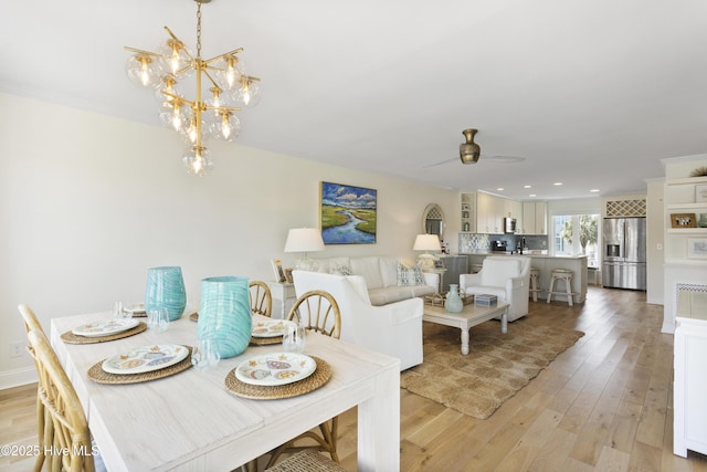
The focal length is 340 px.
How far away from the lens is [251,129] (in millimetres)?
3627

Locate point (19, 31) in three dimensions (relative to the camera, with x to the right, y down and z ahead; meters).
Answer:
(-1.88, -1.15, 1.93)

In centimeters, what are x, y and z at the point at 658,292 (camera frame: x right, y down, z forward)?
(554, 102, 624)

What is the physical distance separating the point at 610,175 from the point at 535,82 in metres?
4.59

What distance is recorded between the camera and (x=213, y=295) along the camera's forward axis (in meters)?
1.30

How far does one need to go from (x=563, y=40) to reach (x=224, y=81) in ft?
6.91

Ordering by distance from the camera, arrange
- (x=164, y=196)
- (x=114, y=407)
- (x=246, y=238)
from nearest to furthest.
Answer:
(x=114, y=407), (x=164, y=196), (x=246, y=238)

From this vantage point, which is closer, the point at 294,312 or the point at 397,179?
the point at 294,312

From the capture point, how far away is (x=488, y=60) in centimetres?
216

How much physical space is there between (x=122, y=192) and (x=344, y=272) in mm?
2611

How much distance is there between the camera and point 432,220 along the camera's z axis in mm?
7062

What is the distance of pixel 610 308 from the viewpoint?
19.4ft

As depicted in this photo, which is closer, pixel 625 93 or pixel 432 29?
pixel 432 29

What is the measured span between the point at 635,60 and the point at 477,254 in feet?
18.4

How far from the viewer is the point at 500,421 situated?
2.32 metres

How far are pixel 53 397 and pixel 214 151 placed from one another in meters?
3.20

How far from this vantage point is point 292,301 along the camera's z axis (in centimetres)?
416

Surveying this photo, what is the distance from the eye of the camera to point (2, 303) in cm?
267

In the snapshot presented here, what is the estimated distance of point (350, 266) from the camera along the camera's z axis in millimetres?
4945

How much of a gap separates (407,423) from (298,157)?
351cm

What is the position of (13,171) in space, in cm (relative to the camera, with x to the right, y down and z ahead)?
(-264, -50, 268)

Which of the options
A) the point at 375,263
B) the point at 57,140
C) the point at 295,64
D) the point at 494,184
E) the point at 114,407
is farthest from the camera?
the point at 494,184
